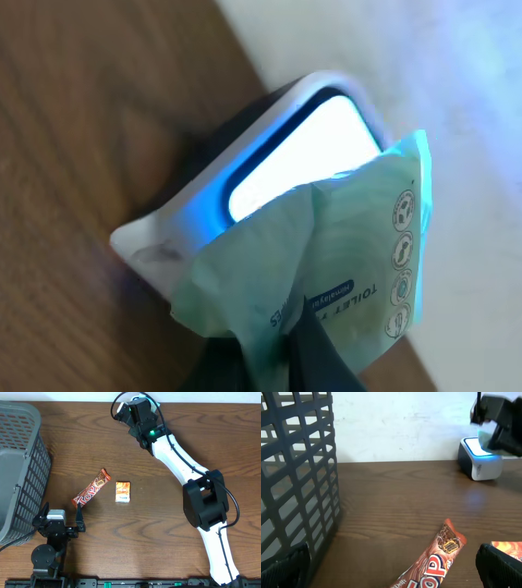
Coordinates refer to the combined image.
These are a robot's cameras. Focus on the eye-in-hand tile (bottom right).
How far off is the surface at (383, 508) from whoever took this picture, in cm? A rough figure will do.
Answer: 39 centimeters
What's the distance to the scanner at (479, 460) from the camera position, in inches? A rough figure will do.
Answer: 18 inches
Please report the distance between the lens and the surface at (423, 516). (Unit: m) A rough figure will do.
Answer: 0.36 meters
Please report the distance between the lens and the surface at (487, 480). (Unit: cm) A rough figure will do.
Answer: 48 centimeters
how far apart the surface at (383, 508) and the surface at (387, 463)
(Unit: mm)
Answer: 239 millimeters
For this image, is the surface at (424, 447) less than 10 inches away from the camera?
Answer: no
